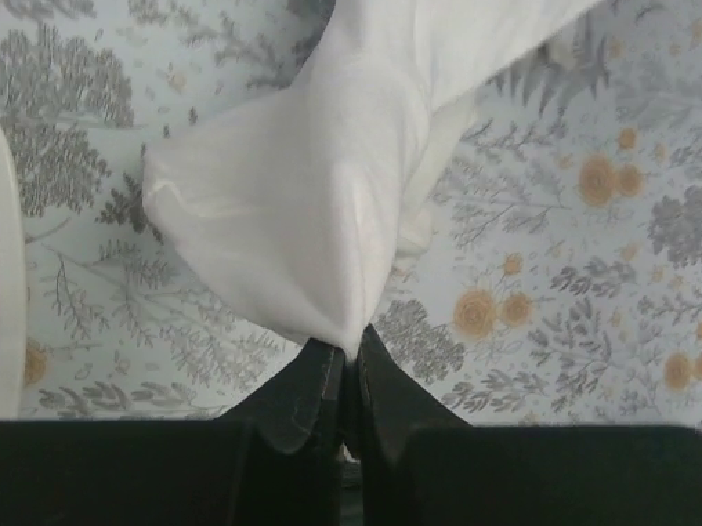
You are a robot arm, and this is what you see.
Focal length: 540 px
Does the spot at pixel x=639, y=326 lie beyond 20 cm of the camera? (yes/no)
yes
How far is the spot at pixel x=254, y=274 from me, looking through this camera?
about 15.0 cm
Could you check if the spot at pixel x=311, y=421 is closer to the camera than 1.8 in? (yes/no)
no
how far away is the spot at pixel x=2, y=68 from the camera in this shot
about 29.8 cm
